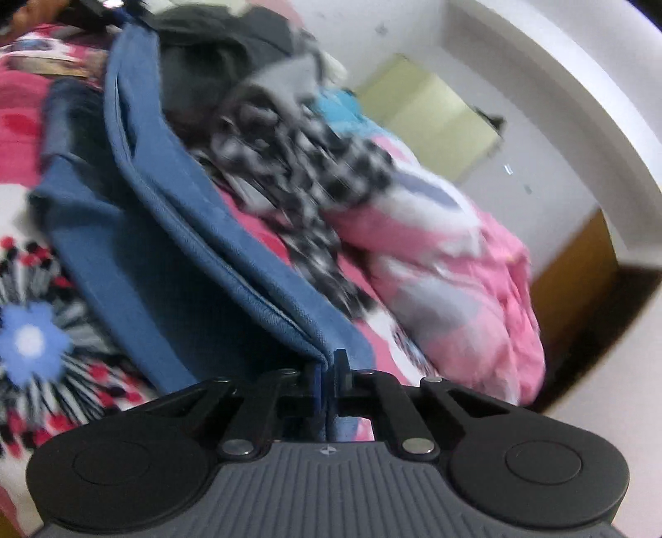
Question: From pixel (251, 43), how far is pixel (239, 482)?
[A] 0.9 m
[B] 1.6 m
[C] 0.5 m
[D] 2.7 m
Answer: [C] 0.5 m

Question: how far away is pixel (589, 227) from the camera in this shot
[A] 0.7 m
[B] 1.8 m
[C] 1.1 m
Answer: [B] 1.8 m

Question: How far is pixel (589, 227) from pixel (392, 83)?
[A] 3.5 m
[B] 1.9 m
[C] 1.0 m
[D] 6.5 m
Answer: [B] 1.9 m

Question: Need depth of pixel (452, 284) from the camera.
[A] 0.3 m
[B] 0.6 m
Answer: [B] 0.6 m

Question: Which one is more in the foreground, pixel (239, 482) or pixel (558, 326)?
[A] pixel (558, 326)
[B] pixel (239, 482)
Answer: [B] pixel (239, 482)

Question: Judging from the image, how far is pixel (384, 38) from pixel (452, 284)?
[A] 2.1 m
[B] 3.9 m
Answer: [A] 2.1 m

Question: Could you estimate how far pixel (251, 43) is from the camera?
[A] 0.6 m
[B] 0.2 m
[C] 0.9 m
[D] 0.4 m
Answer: [D] 0.4 m

